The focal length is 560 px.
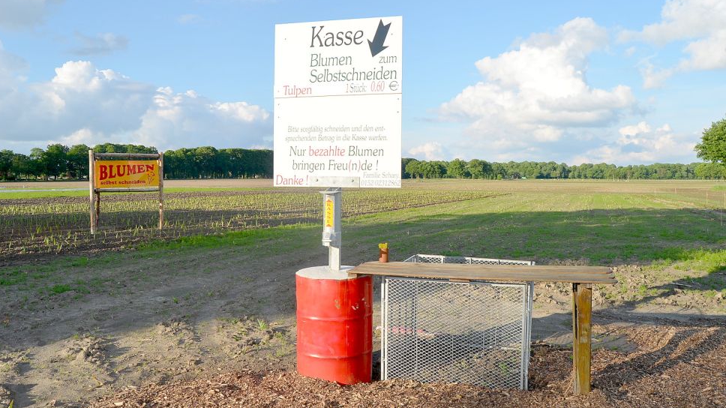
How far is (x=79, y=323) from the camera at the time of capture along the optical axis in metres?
8.12

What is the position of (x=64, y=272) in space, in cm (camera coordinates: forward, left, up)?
(1195, 639, -147)

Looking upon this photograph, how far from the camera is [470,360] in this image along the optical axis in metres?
6.45

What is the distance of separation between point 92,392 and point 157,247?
10.8 metres

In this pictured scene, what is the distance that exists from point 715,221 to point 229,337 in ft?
90.8

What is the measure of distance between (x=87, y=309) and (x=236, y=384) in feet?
14.6

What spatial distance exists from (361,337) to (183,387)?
187 centimetres

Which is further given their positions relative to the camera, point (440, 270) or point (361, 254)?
point (361, 254)

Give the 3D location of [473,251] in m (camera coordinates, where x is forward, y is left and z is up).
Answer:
(15.68, -3.10, -1.34)

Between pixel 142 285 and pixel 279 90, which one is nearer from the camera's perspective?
pixel 279 90

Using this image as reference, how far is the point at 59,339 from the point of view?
24.2ft

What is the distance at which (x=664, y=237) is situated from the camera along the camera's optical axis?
19789 mm

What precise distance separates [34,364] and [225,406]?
2.87 m

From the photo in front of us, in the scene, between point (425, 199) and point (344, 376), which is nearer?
point (344, 376)

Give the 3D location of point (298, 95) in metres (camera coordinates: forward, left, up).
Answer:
(6.37, 0.73, 1.24)

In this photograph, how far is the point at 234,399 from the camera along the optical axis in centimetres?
529

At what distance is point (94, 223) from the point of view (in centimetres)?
1826

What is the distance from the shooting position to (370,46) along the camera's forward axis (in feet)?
19.9

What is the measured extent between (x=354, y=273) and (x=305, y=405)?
1.33 metres

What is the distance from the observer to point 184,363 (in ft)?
21.4

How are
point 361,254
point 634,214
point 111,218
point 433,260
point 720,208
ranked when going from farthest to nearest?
point 720,208
point 634,214
point 111,218
point 361,254
point 433,260

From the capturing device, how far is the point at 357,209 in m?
33.8

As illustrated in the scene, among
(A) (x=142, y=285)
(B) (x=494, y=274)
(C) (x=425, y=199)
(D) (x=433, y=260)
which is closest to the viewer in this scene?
(B) (x=494, y=274)
